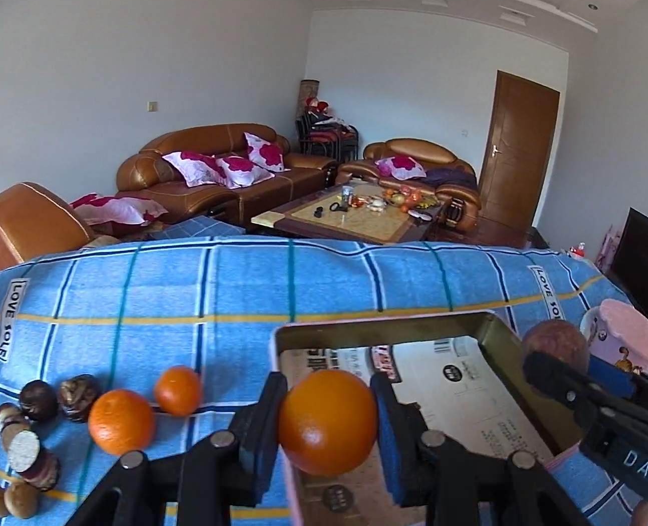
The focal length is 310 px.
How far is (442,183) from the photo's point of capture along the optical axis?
3.074 metres

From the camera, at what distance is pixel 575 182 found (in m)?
2.499

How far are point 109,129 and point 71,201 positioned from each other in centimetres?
59.7

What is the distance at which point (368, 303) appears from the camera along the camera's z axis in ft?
0.889

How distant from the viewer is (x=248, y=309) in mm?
253

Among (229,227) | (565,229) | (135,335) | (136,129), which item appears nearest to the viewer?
(135,335)

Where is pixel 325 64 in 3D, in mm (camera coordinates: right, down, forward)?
(13, -2876, 3759)

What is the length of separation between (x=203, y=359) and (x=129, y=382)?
0.066 meters

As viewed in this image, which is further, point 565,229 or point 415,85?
point 415,85

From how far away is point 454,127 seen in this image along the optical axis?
350.0 centimetres

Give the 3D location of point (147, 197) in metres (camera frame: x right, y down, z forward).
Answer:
(-1.115, -0.449, 1.701)

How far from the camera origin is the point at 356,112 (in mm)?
3886

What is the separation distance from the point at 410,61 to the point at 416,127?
3.199 ft

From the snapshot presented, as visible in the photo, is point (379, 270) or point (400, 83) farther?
point (400, 83)

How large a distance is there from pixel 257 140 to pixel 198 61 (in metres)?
1.046

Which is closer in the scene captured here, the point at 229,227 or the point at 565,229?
the point at 229,227

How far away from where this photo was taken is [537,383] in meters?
0.123

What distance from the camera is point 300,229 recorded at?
140.0cm

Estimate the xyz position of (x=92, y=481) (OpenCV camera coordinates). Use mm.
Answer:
(-151, 132, 115)

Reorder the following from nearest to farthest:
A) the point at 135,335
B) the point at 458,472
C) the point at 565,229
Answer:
the point at 458,472
the point at 135,335
the point at 565,229

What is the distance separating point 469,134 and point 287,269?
409.8 centimetres

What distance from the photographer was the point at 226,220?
195.1 cm

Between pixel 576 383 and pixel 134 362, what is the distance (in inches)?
11.63
